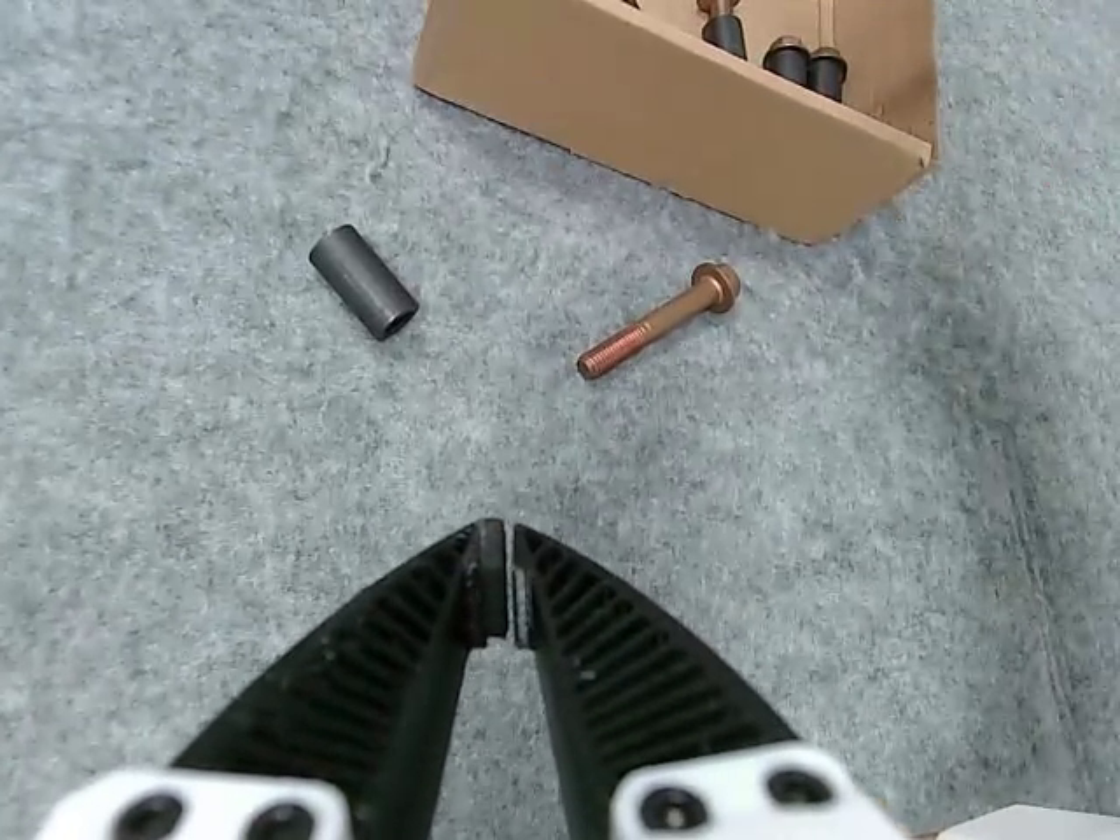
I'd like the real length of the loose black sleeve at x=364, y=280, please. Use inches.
It measures roughly 1.5 in.
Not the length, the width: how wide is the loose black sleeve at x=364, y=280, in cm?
I'd estimate 1.7 cm.
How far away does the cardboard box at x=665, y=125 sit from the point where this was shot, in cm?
Roughly 27.6 cm from the viewpoint.
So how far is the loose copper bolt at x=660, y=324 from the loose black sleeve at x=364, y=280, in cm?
10.1 cm
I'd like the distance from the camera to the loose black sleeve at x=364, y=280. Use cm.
24.4 cm or so.
